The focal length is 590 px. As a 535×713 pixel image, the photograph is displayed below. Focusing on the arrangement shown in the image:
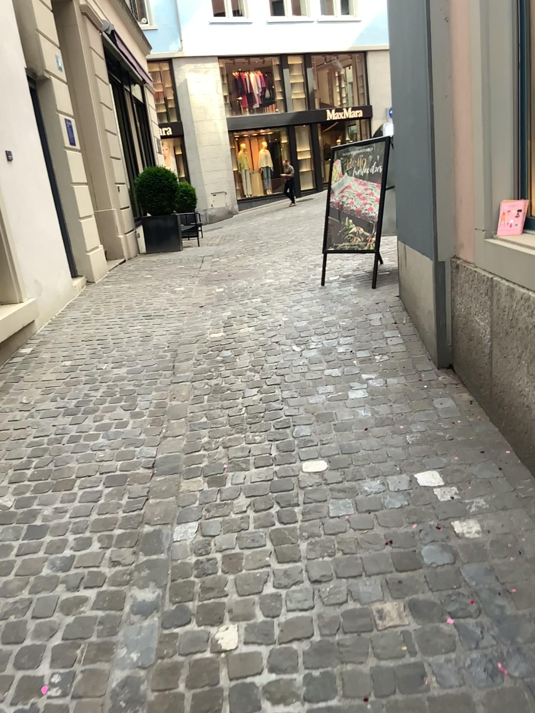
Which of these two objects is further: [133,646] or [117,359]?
[117,359]

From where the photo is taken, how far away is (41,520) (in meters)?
2.42

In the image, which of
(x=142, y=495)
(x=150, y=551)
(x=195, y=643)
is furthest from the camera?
(x=142, y=495)

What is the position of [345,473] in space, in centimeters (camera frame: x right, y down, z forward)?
(33, 53, 249)

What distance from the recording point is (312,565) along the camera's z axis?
2.02m

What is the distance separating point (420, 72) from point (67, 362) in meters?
2.85

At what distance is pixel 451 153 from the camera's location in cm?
291

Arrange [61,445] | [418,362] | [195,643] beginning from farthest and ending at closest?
1. [418,362]
2. [61,445]
3. [195,643]

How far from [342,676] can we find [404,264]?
2828mm

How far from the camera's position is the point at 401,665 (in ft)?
5.29

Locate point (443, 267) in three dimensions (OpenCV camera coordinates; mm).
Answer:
(940, -433, 3146)

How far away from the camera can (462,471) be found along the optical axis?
2389 millimetres

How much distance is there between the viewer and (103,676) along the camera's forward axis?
1.71 meters

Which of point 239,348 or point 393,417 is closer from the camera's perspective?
point 393,417

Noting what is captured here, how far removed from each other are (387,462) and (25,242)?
3.55 meters

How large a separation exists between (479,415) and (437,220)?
1.06 m

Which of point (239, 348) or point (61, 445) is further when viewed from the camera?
point (239, 348)

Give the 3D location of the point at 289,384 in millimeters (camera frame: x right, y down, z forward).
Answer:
(134, 204, 3373)

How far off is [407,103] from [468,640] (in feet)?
9.01

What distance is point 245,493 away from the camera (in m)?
2.46

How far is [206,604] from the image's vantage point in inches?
75.7

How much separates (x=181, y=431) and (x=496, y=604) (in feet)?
5.63

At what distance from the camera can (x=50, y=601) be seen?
1991 millimetres
